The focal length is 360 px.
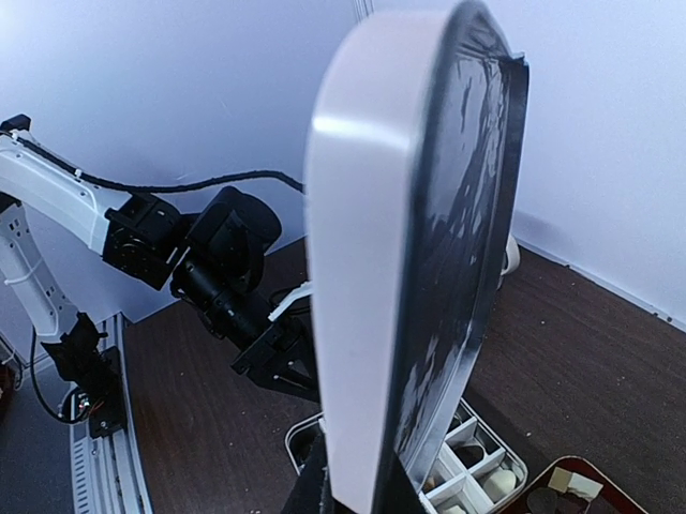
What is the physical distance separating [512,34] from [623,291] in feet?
1.468

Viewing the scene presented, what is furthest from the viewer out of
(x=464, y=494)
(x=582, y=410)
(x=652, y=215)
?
(x=652, y=215)

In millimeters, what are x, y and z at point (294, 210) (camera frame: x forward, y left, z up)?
(790, 119, 96)

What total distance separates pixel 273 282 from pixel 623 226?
607 millimetres

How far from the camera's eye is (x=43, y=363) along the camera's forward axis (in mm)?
559

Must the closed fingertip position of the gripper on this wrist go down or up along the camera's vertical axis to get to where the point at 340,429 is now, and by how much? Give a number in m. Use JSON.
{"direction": "up", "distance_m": 0.026}

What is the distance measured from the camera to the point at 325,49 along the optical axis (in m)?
0.693

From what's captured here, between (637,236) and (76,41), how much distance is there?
96.2cm

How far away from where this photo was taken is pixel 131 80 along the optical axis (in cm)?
51.4

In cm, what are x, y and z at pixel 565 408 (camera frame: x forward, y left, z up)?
(34.7, -25.3, -18.0)

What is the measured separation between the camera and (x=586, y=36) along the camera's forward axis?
1.187ft

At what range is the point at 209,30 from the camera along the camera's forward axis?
0.551 m

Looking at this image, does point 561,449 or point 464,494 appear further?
point 561,449

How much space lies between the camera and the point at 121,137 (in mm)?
545

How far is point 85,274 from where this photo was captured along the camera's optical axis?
602mm

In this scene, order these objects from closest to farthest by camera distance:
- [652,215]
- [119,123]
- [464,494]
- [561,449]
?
1. [464,494]
2. [561,449]
3. [652,215]
4. [119,123]

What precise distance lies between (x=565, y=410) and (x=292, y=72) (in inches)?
29.27

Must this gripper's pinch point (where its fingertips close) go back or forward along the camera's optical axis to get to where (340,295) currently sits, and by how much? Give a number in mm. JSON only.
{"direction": "back", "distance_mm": 46}

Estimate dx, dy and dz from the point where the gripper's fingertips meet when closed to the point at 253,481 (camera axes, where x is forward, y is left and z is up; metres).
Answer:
(0.258, 0.110, -0.205)

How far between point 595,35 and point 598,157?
0.180m

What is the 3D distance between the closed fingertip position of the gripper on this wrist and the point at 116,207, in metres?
0.312

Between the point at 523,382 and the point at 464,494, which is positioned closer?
the point at 464,494

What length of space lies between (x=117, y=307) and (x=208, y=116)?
443 millimetres

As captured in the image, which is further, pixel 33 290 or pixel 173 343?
pixel 173 343

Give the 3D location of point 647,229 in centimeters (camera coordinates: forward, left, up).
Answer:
(40.6, -43.8, 3.6)

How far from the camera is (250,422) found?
42.1 cm

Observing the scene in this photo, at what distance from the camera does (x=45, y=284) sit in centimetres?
36.7
